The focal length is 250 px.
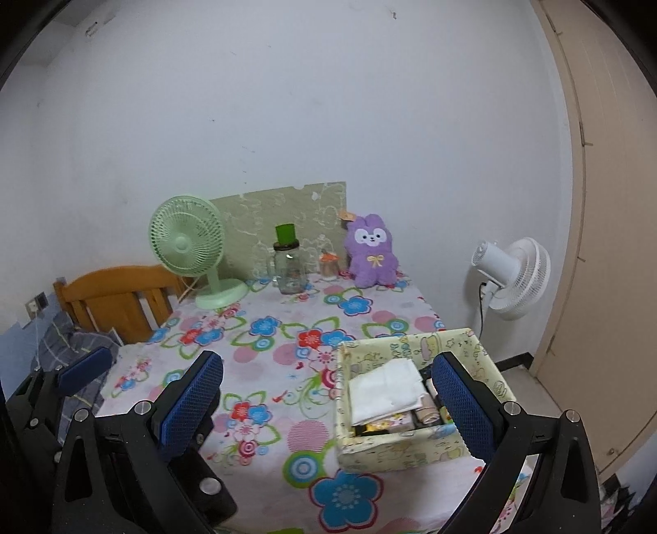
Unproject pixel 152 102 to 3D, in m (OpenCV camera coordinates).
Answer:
(-0.597, -0.614, 0.545)

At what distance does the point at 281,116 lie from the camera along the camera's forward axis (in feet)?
2.056

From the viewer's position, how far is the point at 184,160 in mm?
655

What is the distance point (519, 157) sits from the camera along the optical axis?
2.192 feet

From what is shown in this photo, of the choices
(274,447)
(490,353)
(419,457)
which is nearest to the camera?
(419,457)

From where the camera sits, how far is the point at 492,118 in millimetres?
616

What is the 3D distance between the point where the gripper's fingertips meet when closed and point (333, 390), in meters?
0.284

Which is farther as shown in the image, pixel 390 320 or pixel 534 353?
pixel 534 353

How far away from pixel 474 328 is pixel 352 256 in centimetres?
68.6

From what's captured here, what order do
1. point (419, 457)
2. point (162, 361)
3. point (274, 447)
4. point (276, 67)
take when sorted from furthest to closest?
point (276, 67) → point (162, 361) → point (274, 447) → point (419, 457)

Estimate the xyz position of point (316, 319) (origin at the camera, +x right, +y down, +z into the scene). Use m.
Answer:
(-0.023, 0.086, 0.573)

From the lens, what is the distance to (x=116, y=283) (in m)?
0.772

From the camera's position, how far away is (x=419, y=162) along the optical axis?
27.41 inches

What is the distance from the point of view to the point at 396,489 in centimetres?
21.1

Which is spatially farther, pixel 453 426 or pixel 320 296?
pixel 320 296

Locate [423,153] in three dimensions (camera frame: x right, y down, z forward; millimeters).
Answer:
(307, -403, 684)

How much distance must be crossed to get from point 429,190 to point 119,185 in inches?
43.42

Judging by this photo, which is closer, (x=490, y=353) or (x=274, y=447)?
(x=274, y=447)

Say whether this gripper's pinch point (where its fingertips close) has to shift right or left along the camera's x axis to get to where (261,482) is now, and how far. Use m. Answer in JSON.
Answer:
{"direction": "left", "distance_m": 0.082}

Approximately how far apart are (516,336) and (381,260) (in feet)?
3.246

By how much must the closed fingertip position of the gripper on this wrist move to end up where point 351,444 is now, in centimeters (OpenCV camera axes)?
(2.1, 11.0, 6.5)

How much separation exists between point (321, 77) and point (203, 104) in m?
0.374

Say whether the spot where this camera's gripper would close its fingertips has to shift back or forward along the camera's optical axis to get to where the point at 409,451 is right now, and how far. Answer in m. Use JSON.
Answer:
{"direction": "forward", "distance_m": 0.076}

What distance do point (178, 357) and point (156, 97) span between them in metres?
0.839

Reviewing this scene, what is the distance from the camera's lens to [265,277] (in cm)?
83.4

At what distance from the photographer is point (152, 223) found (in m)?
0.519

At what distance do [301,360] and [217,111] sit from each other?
0.748 meters
